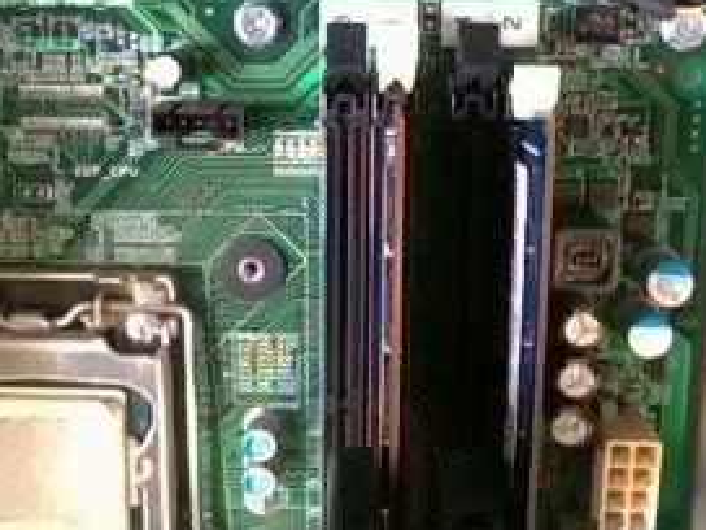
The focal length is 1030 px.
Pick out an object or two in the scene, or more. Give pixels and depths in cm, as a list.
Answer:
- processor socket (45, 461): 19.0 cm

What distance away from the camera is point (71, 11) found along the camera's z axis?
0.567 ft

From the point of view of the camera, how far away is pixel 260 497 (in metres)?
0.190

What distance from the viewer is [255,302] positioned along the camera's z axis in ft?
0.611

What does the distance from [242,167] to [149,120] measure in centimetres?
1.8

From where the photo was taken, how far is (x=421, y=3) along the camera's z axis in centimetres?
17.1

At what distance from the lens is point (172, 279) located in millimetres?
183

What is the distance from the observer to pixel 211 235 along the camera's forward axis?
0.183 m

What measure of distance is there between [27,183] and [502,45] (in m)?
0.087

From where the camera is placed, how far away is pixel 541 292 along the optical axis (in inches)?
6.23

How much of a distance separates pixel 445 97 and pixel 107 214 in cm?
6.4

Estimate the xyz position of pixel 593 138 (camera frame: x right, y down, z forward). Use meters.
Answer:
(0.042, -0.022, 0.178)

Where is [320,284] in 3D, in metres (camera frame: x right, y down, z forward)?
(-0.006, 0.003, 0.185)

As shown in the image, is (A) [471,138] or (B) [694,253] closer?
(A) [471,138]

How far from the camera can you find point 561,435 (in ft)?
0.589

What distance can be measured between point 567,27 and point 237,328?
0.258 feet

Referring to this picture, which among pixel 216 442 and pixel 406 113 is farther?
pixel 216 442
